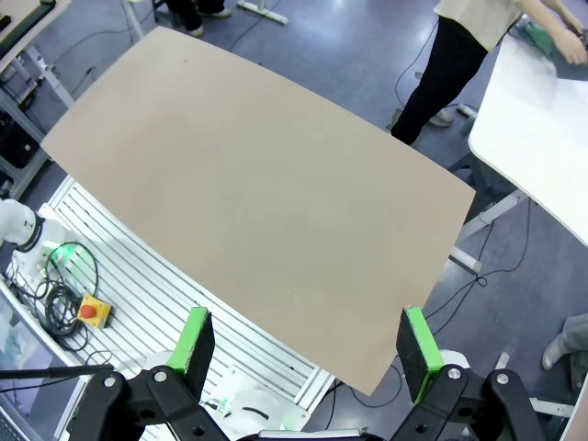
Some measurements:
[INFO] the towel near column 541, row 35 depth (from camera): 102.5 cm
[INFO] pixel column 473, row 346 depth from viewpoint: 152.8 cm
[INFO] pixel column 396, row 257 compared to pixel column 241, row 100, nearer: Pixel column 396, row 257
[INFO] distance camera to pixel column 540, row 75: 100.6 cm
[INFO] est. distance the towel near column 541, row 35 to pixel column 241, row 100: 138.7 cm
[INFO] depth diff pixel column 269, row 21 - pixel column 26, row 353: 150.8 cm
[INFO] pixel column 234, row 28 depth (from camera): 218.9 cm
[INFO] true distance pixel column 26, row 353 to pixel column 234, row 28: 243.0 cm
